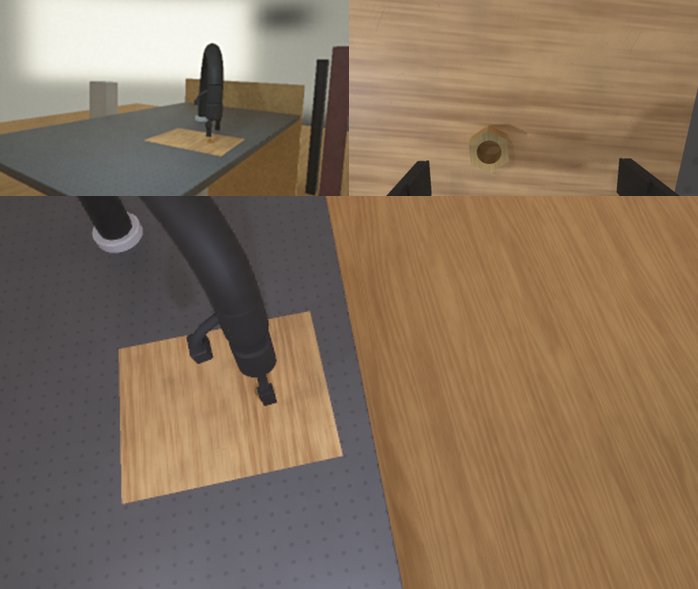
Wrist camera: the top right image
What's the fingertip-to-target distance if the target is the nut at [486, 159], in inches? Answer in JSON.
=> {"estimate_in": 1.4}
